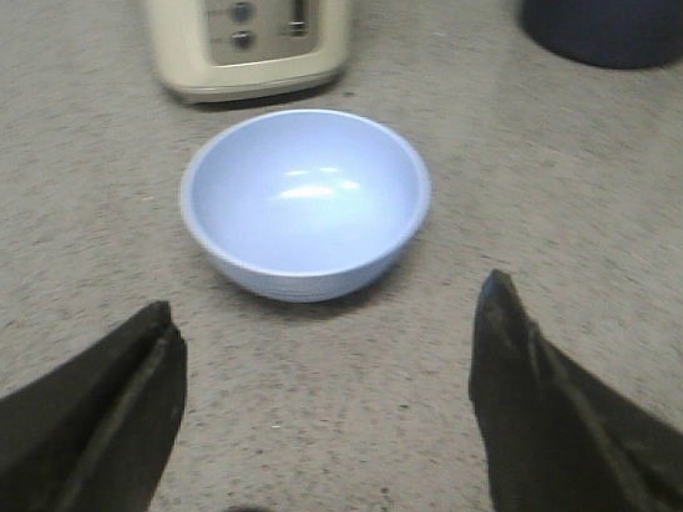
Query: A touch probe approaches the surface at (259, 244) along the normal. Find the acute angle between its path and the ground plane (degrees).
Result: 73
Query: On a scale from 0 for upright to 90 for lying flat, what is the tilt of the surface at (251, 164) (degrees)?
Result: 28
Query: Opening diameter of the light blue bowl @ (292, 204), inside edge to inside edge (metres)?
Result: 0.129
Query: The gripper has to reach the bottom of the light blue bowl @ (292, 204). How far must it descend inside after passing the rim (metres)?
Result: 0.050
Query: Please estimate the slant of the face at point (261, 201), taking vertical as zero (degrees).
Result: 55
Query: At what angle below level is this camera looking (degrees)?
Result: 50
